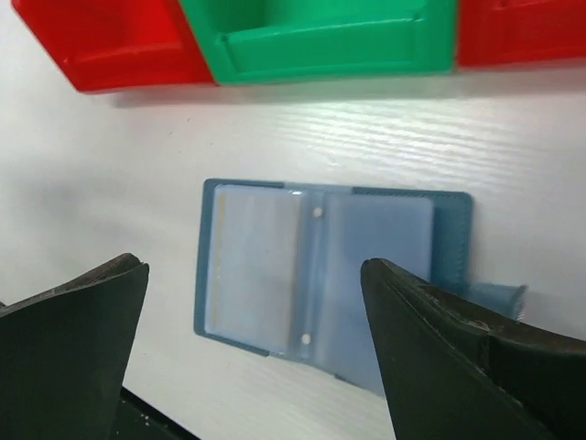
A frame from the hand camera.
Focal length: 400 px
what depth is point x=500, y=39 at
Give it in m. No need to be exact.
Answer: About 0.16 meters from the camera.
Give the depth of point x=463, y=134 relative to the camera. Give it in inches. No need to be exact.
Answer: Estimated at 8 inches.
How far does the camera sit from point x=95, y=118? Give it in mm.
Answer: Estimated at 299 millimeters.
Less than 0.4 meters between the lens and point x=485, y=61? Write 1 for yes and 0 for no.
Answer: 1
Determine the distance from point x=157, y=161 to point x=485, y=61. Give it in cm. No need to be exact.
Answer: It's about 21 centimeters.
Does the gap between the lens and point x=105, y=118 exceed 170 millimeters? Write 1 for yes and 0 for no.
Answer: 1
